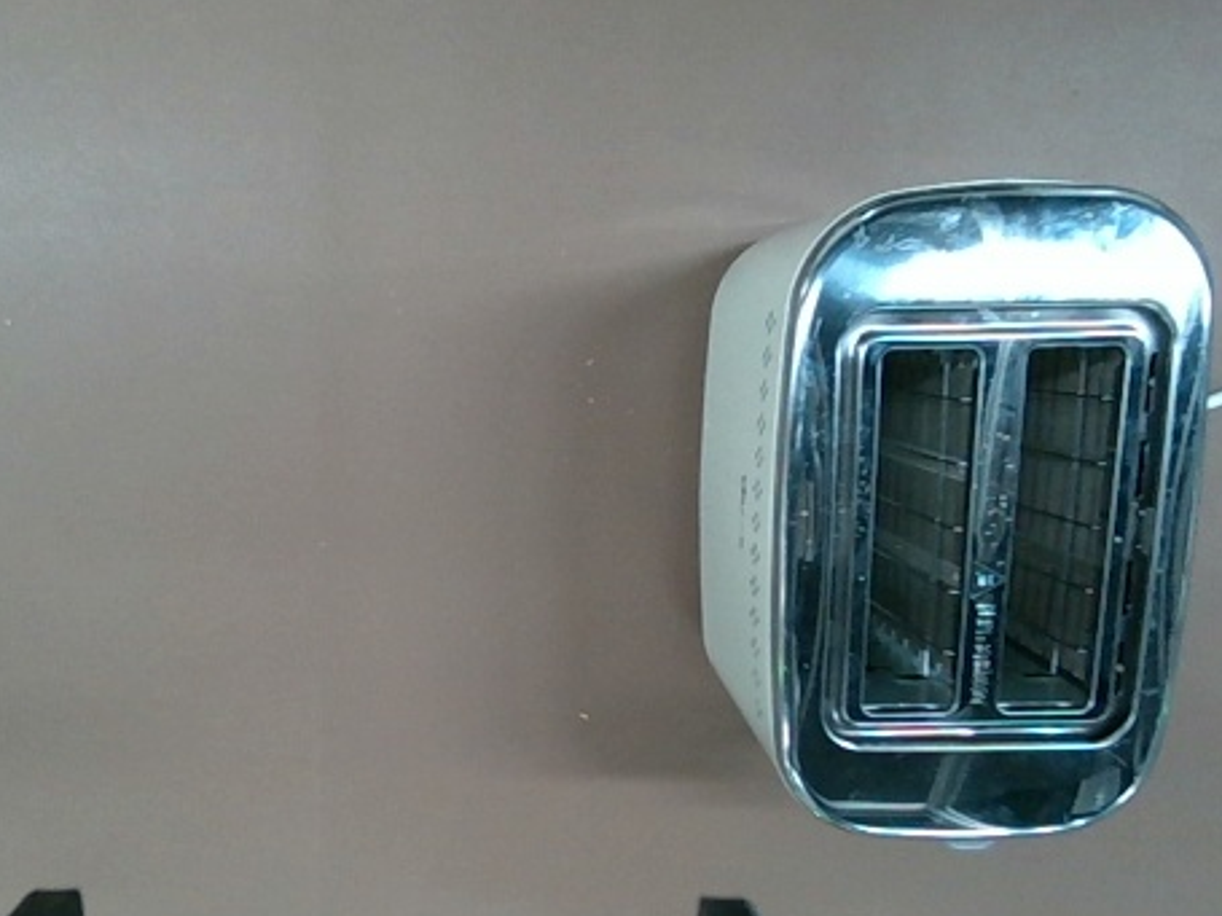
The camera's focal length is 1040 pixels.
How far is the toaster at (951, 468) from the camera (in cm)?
39.8
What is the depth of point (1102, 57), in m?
0.523
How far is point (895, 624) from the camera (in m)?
0.425
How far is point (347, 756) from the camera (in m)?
0.601
